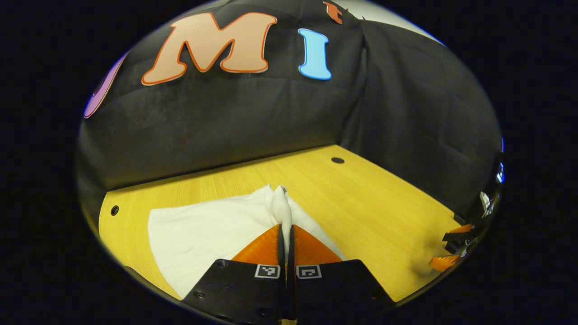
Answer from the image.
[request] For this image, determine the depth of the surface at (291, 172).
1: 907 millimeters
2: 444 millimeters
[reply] 2
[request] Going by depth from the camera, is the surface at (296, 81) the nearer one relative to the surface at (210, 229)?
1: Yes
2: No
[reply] 2
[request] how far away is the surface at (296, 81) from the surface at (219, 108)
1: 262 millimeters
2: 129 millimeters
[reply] 1
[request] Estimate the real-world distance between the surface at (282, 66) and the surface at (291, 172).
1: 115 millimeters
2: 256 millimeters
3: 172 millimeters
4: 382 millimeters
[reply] 4
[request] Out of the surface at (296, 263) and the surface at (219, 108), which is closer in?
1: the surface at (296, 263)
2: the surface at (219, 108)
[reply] 1
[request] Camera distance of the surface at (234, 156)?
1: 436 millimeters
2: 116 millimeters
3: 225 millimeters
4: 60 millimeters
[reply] 1
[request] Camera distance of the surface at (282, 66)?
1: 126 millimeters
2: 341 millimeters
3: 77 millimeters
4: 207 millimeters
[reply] 2
